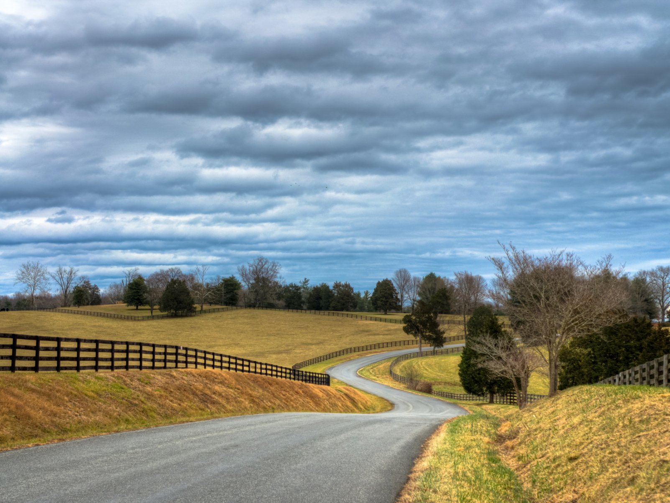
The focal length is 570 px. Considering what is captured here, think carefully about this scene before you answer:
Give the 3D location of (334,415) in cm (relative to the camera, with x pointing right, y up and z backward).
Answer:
(-2, -762, -2634)

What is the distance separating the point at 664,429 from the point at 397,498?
5.61 metres

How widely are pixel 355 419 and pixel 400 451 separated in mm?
9139

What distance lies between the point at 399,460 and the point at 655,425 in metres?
5.38

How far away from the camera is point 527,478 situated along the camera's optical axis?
12775mm

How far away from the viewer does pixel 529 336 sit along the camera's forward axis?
41.3m

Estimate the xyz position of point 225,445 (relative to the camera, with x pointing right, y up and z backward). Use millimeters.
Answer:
(-2676, -4718, -13645)

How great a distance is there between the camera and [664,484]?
8.94 meters

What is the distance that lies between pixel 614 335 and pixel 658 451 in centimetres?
3221

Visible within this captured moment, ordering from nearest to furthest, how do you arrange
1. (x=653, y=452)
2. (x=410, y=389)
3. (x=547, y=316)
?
(x=653, y=452) → (x=547, y=316) → (x=410, y=389)

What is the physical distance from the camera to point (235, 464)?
11293mm

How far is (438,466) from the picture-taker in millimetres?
12607

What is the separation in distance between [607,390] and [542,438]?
368 cm

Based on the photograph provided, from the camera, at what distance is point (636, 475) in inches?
385

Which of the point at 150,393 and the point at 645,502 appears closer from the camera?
the point at 645,502

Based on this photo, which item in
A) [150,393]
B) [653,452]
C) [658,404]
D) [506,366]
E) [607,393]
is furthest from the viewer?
[506,366]

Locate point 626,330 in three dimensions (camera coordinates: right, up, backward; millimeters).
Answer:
(19599, -5315, -38777)

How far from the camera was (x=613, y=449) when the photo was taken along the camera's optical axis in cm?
1148

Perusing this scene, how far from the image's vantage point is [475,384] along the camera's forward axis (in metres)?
61.4

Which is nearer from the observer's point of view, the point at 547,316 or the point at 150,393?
the point at 150,393

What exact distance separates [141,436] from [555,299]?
24588 mm

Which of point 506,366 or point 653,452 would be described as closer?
point 653,452

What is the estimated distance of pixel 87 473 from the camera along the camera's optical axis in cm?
1008
